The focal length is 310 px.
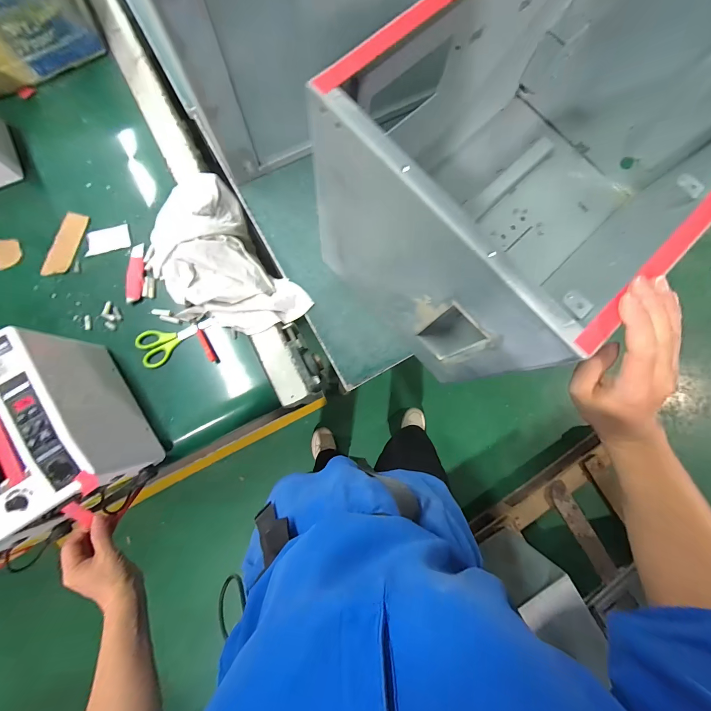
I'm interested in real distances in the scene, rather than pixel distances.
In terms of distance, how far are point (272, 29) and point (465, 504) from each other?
1391 mm

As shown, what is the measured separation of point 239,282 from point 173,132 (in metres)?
0.309

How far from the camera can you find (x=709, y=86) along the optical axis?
42.6cm

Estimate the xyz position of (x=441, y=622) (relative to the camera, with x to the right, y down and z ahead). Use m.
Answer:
(0.053, 0.165, 0.194)

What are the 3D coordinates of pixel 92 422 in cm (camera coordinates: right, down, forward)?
(-31.7, 8.0, 37.9)

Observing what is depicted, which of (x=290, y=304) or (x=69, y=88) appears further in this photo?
(x=69, y=88)

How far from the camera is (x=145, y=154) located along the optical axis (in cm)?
58.0

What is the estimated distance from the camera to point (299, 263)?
1.803 feet

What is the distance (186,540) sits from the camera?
42.00 inches

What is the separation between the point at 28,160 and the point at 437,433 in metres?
1.323

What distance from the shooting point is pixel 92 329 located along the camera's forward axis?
0.515 m

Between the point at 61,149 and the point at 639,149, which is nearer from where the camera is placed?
the point at 639,149

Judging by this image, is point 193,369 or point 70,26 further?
point 70,26

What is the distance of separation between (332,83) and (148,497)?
4.030 ft

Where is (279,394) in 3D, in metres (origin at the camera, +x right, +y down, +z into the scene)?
(-0.120, 0.062, 0.497)

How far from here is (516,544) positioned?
0.985m

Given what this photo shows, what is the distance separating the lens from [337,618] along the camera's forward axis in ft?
0.658

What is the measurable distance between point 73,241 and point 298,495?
56.2 centimetres

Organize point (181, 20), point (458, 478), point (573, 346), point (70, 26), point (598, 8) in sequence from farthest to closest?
point (458, 478), point (70, 26), point (598, 8), point (181, 20), point (573, 346)

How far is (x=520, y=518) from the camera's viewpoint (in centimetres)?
111.9

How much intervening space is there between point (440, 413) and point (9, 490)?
1160 mm

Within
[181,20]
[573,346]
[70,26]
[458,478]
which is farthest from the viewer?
[458,478]

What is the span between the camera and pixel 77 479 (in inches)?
13.69
